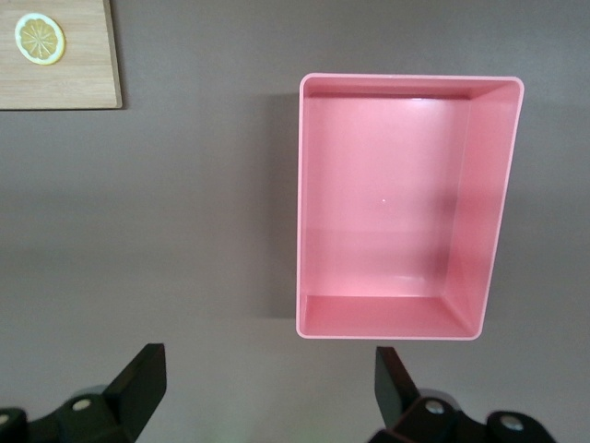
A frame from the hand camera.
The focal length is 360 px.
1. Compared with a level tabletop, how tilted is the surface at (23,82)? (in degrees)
3 degrees
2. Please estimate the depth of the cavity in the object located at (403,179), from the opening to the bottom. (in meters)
0.097 m
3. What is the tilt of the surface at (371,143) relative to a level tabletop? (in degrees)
0 degrees
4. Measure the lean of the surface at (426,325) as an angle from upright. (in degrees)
2 degrees
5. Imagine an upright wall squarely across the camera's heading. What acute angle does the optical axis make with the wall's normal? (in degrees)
74 degrees
